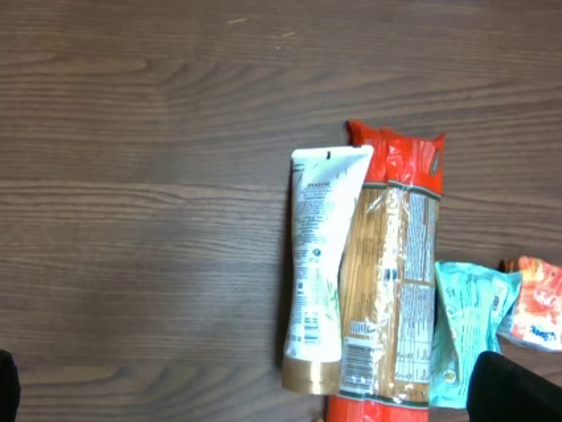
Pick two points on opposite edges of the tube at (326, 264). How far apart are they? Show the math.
True size ≈ 20.8 cm
Opposite edges: (321, 392), (332, 148)
Apparent size = √((332 − 321)² + (392 − 148)²) = 244 px
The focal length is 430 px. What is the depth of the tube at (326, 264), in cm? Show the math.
Depth = focal length × true size ÷ apparent size = 430 × 20.8 ÷ 244 = 36.7 cm
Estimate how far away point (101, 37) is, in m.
0.412
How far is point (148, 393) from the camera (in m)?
0.369
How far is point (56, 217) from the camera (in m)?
0.384
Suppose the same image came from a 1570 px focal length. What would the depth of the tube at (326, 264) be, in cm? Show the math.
Depth = focal length × true size ÷ apparent size = 1570 × 20.8 ÷ 244 = 133.8 cm
